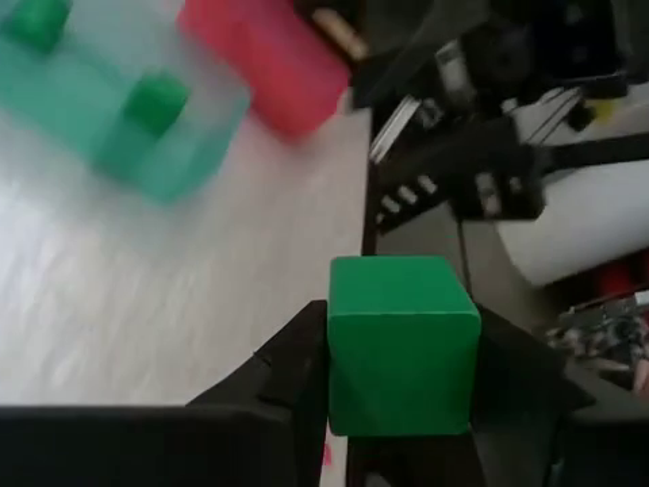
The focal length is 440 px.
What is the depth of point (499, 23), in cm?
20.6
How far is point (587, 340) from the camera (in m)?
2.073
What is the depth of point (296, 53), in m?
0.545
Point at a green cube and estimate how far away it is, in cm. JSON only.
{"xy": [404, 318], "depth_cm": 8.1}
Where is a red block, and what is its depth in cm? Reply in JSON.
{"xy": [262, 58], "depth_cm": 44.5}
